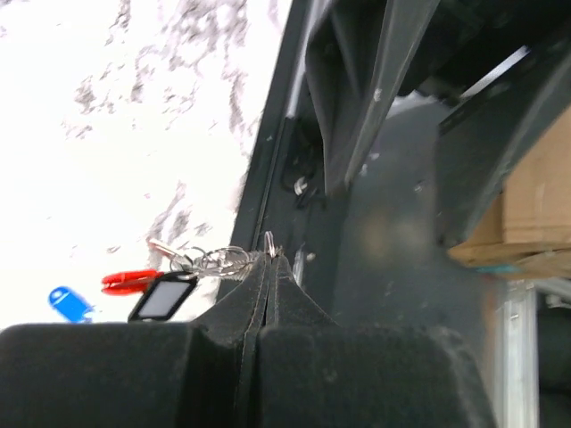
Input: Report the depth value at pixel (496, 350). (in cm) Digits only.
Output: 61.6
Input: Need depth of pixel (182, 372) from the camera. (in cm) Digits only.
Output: 3.6
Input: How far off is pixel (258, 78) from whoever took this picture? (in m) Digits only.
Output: 0.501
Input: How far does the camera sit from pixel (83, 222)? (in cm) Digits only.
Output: 36.7
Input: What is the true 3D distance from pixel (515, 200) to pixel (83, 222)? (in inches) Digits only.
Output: 21.7
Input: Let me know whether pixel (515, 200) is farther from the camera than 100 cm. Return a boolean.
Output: False
